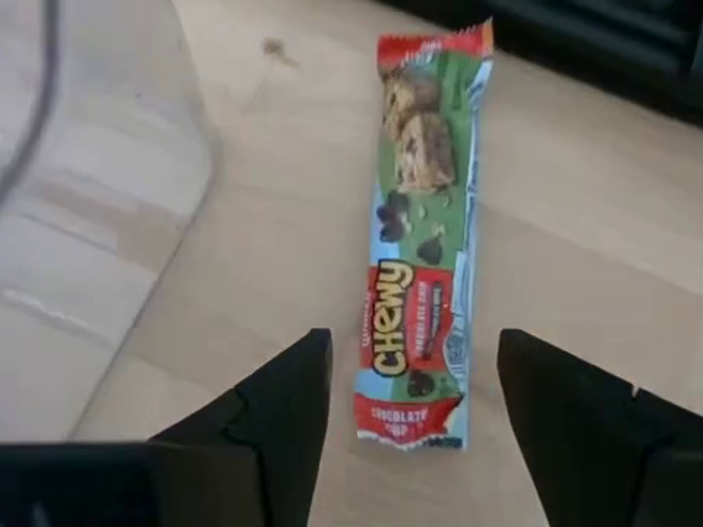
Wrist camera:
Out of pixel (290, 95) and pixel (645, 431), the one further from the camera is pixel (290, 95).
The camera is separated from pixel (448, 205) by 5.6 inches.
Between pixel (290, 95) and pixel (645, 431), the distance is 5.7 inches.
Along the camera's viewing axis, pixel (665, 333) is 5.6 inches out.
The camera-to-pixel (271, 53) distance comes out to 6.7 inches.
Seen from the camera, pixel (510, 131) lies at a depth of 6.3 inches.
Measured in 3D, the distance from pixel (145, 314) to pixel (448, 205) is 3.9 inches.
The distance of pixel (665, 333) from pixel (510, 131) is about 3.2 inches.
